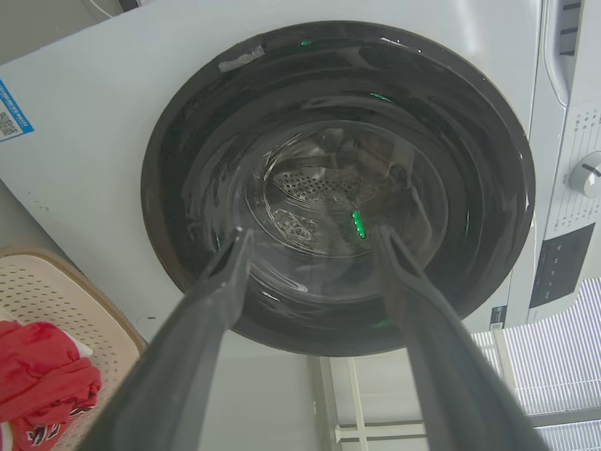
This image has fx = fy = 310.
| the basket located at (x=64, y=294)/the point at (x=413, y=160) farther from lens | the basket located at (x=64, y=294) |
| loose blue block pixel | not in this picture |
